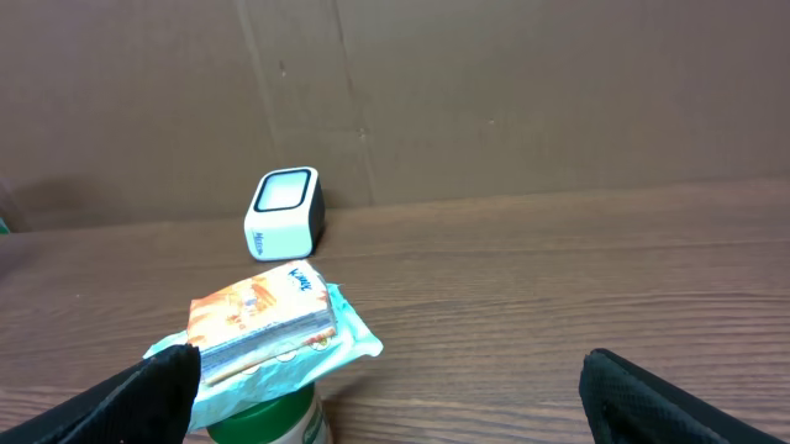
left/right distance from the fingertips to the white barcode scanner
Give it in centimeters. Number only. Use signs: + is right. -13.9
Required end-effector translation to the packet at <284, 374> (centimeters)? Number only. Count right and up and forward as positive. -5.7, -9.0, 8.5
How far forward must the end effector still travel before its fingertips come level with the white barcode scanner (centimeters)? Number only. 38.9
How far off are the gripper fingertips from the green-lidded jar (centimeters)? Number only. 15.8
